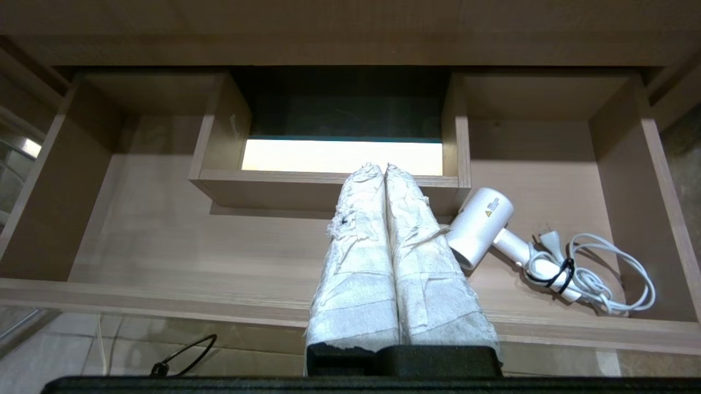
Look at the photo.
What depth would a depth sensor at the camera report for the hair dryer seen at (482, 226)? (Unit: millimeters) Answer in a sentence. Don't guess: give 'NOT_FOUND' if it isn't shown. The z-distance from the camera to the hair dryer seen at (482, 226) is 502 millimeters.
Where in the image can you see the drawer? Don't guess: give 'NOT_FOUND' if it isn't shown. (165, 241)
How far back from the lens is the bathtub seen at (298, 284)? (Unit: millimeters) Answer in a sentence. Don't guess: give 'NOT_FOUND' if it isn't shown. NOT_FOUND
